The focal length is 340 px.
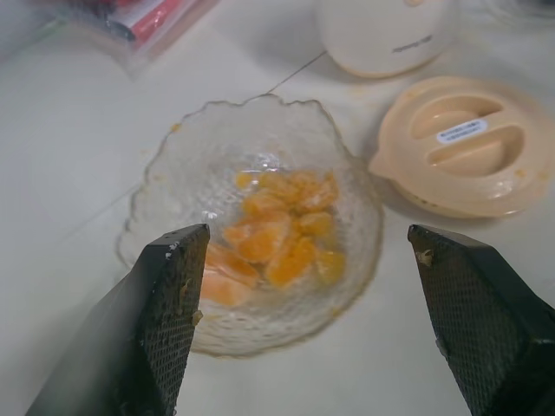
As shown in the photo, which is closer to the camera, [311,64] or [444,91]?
[444,91]

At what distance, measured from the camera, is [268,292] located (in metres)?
0.247

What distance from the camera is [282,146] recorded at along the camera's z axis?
276mm

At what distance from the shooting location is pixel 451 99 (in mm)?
290

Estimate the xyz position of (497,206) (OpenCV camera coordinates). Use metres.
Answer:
(0.161, -0.003, 0.243)

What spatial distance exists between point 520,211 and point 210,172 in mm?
244

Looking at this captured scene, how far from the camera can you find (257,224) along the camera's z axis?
0.864 feet

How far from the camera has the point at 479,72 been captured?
0.317m

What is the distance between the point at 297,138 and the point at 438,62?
0.184m

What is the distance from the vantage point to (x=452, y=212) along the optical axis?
9.81 inches

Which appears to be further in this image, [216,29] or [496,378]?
[216,29]

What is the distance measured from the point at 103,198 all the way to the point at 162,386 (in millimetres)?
325

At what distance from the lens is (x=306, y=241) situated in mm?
256

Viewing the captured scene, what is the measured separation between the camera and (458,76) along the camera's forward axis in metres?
0.298

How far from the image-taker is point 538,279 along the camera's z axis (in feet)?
0.742

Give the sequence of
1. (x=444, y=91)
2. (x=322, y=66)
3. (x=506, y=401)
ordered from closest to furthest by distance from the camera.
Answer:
(x=506, y=401) < (x=444, y=91) < (x=322, y=66)

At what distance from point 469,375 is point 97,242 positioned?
1.078 ft

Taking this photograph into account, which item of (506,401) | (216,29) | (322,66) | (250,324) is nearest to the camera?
(506,401)

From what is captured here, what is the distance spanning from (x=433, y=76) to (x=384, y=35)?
0.069 meters

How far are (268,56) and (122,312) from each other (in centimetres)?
38.8

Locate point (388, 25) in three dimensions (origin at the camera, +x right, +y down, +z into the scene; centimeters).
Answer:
(9.7, -16.1, 28.8)

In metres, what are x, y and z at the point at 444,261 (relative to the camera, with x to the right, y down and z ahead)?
(0.041, 0.012, 0.081)

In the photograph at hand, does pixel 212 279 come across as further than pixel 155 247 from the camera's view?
Yes
